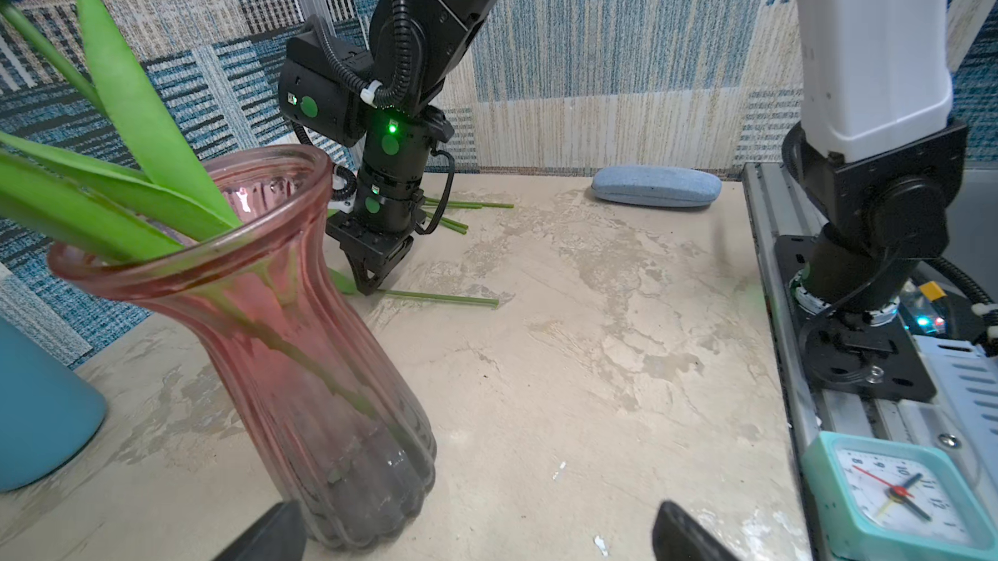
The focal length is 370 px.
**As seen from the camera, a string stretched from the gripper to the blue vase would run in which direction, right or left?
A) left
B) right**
A

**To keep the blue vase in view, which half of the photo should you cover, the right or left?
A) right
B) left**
A

